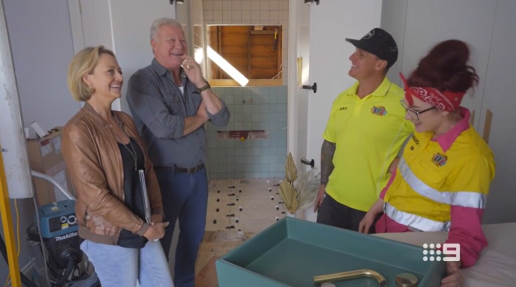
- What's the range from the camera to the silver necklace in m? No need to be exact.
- 2.1 m
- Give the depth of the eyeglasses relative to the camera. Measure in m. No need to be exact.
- 1.7 m
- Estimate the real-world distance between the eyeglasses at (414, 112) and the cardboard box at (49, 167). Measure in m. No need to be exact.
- 2.0 m
